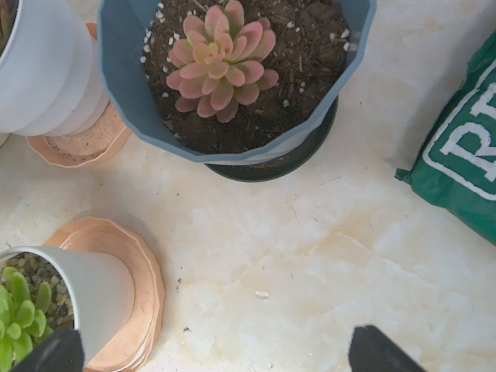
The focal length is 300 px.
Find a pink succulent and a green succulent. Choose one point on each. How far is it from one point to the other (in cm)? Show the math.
Pink succulent: at (222, 76), depth ≈ 16.8 cm
Green succulent: at (4, 320), depth ≈ 17.3 cm
Offset across the image ≈ 17.8 cm
Depth offset = 17.3 - 16.8 = 0.5 cm
Total distance = √(offset across the image² + depth offset²) = √(17.8² + 0.5²) = 17.8 cm
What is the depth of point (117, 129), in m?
0.291
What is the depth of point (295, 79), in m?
0.170
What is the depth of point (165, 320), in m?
0.258
